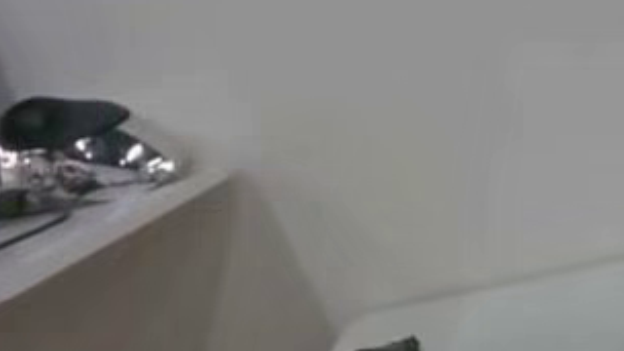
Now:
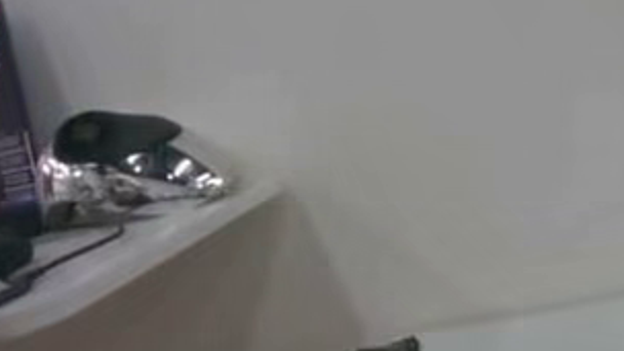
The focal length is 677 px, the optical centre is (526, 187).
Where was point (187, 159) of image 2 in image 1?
[138, 144]
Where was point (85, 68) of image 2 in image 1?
[30, 55]
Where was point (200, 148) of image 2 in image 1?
[150, 133]
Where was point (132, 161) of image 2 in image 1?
[81, 146]
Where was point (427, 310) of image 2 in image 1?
[382, 287]
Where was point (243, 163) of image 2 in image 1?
[194, 147]
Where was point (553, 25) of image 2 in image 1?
[502, 0]
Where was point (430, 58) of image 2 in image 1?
[380, 36]
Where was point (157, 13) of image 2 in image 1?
out of view
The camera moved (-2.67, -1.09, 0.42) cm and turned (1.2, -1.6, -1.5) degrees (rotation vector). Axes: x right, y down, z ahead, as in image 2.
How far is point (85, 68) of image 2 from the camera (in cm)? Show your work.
In image 1: (30, 55)
Lens distortion: too large to triangulate
Depth by eye ≈ 73.5 cm
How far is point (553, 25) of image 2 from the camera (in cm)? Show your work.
In image 1: (502, 0)
Lens distortion: small
Corrected for the turn = (502, 0) rotated by (-1.2, 1.6, 1.5) degrees = (526, 15)
Parallax in x = 526 - 553 = -27 px
Pixels from centre = 526 - 526 = 0 px
Depth = (focal length × move right - pixels from centre × move ahead) / parallax = (677 × (-2.67) - 0 × 0.42) / (-27) = (-1807.59 - 0) / (-27) = -1807.59 / (-27) = 66.9 cm
